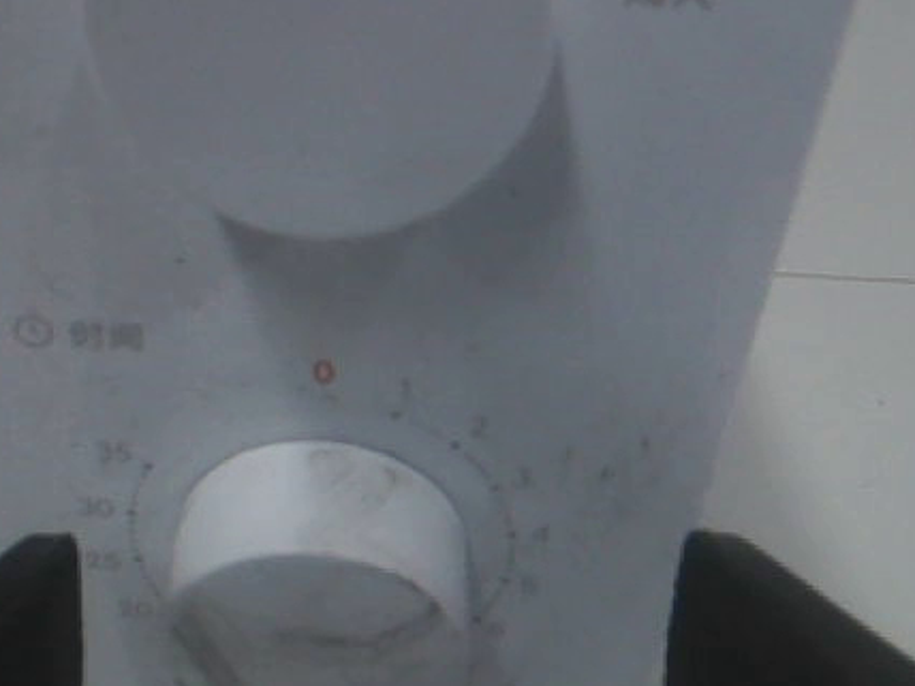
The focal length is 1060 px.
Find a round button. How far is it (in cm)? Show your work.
Position in the image: (323, 52)
Opposite edges: (90, 50), (552, 50)
Apparent size = 552 - 90 = 462 px
Actual size ≈ 3.6 cm
Depth = focal length · actual size / apparent size = 1060 · 3.6 / 462 = 8.3 cm
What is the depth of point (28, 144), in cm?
10.7
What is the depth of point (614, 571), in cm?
13.8
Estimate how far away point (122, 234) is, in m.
0.112
